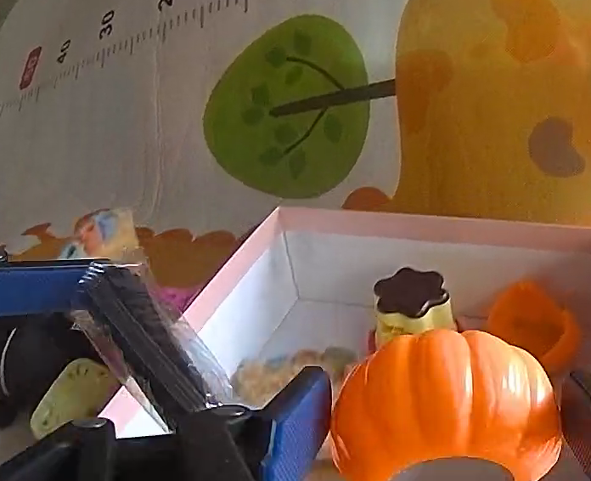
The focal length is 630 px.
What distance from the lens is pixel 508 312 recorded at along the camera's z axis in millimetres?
317

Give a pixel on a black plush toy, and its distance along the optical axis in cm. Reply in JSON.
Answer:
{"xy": [19, 351], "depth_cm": 31.5}

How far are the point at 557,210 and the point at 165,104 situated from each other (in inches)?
13.87

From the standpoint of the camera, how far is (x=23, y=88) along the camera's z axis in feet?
2.430

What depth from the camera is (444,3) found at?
39.7cm

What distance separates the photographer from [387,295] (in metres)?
0.318

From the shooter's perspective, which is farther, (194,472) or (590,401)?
(590,401)

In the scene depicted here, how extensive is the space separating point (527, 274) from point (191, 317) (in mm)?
172

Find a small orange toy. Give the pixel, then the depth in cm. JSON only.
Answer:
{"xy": [532, 325], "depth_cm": 30.6}

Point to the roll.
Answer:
(154, 338)

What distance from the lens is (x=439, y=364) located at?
12.1 cm

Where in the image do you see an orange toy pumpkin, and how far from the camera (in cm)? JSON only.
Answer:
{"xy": [447, 395], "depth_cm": 11.7}

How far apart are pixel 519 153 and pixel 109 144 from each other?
0.396m

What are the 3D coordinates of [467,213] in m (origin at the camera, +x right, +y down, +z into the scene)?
(0.108, -0.017, 0.388)

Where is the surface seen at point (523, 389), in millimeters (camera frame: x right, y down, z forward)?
(44, 30, 117)

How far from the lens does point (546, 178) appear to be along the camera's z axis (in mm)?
363

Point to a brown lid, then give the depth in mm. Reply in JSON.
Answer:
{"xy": [409, 308], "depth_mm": 308}

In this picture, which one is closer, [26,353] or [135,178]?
[26,353]

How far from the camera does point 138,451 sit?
90 millimetres

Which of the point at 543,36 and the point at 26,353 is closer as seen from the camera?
the point at 26,353

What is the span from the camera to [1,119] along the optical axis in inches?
29.39

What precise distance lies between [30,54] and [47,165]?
201 mm

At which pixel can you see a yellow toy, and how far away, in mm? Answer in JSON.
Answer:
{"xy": [74, 393], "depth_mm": 317}
